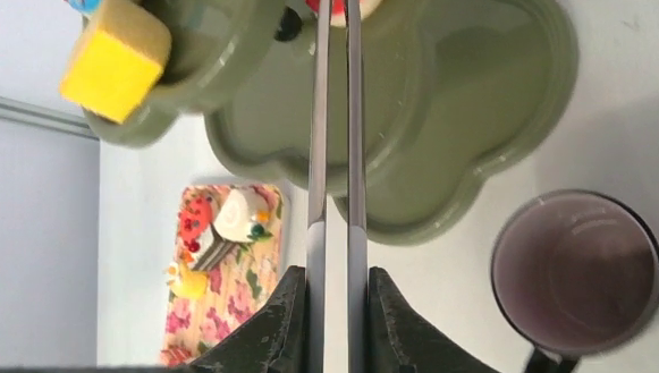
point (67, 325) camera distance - 34.1 inches
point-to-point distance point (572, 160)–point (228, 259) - 15.9 inches
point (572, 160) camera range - 13.6 inches
